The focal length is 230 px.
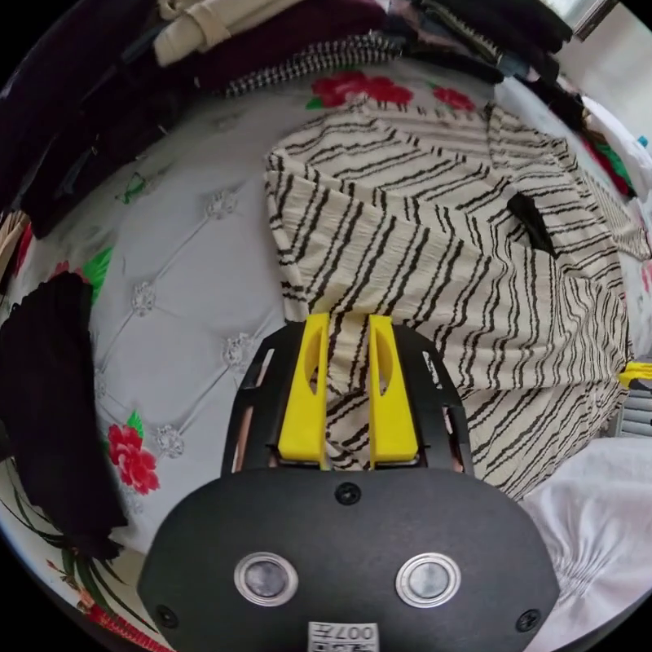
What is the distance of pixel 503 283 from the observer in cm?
15.2

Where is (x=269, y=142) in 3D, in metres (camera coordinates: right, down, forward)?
(-0.065, -0.190, 0.191)

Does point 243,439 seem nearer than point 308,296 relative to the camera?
Yes

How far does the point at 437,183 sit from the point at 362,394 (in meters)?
0.205

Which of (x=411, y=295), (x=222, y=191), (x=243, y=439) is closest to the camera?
(x=243, y=439)

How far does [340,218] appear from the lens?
0.519ft

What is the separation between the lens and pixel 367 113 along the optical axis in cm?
19.1

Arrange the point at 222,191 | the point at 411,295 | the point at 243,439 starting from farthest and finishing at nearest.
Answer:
the point at 222,191, the point at 411,295, the point at 243,439

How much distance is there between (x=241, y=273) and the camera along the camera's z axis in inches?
7.00

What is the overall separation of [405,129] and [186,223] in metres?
0.256

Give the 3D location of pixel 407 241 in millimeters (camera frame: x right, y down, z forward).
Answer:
(59, -62, 154)

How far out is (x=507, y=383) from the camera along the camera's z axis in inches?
6.01

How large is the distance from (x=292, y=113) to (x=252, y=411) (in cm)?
30.0

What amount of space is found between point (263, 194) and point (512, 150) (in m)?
0.337

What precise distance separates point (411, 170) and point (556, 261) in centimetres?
17.5

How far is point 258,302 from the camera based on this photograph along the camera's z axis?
176 millimetres

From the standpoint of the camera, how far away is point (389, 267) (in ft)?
0.506

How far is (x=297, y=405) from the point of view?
76 mm

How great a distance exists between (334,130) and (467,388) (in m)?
0.266

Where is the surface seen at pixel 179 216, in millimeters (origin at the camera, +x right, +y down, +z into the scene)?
(-144, -102, 182)

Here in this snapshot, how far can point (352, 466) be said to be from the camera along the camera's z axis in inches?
5.93
